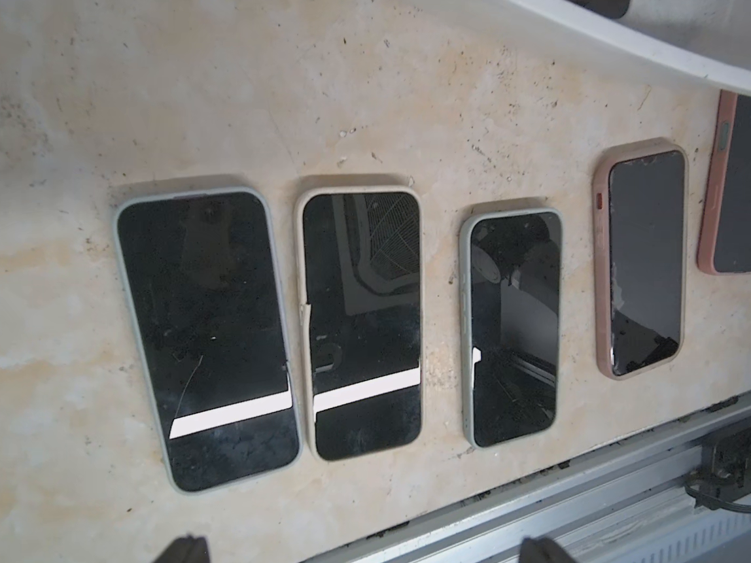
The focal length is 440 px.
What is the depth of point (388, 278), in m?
0.252
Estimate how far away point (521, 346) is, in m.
0.290
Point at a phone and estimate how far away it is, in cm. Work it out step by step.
Pixel: (193, 241)
Endpoints: (188, 192), (230, 481)
Size in the image = sqrt((230 - 188)^2 + (481 - 192)^2) = 292 px
Real size ≈ 14.6 cm
Distance = focal length * real size / size in the image = 440 * 14.6 / 292 = 22.0 cm
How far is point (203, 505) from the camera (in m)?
0.248
